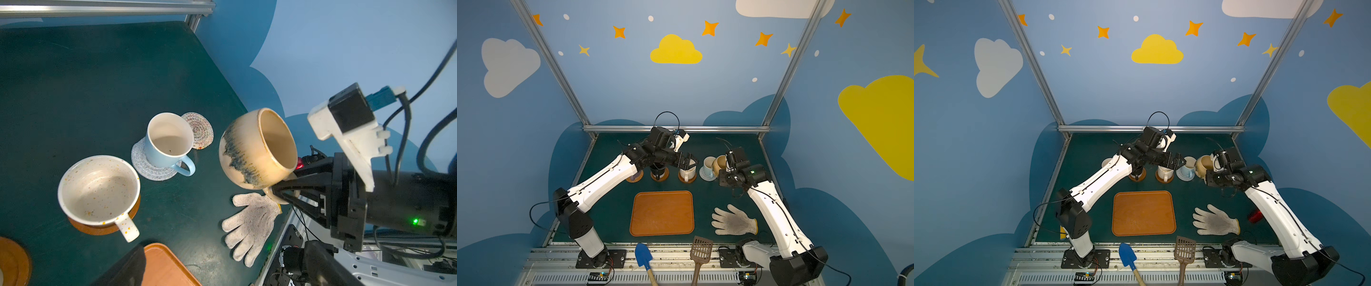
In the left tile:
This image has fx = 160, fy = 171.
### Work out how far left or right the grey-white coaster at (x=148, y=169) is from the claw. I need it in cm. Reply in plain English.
Measured left/right from the fingertips, the grey-white coaster at (x=148, y=169) sits 16.3 centimetres left.

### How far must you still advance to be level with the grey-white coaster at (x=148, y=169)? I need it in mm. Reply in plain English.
Only counting the approach direction, the grey-white coaster at (x=148, y=169) is forward of the fingertip plane by 237 millimetres.

